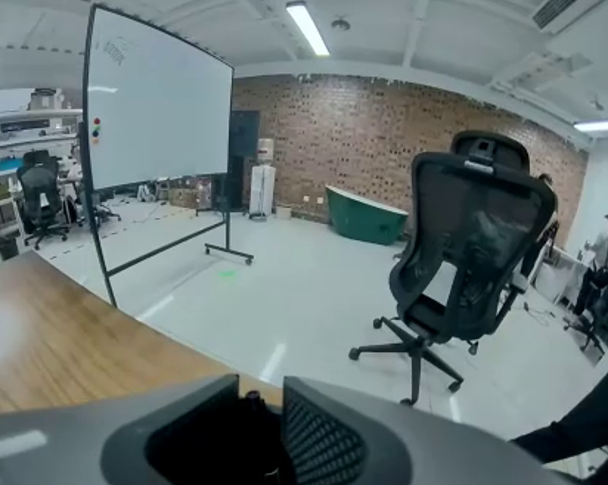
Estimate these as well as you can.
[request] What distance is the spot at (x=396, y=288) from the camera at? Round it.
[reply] About 100 centimeters.
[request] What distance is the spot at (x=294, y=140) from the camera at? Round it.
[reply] About 367 centimeters.
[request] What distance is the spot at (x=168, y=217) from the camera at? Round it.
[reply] About 316 centimeters.
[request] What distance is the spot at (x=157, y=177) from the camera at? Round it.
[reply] About 112 centimeters.
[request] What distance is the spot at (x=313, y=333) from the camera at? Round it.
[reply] About 137 centimeters.
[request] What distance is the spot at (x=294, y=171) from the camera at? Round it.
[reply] About 382 centimeters.
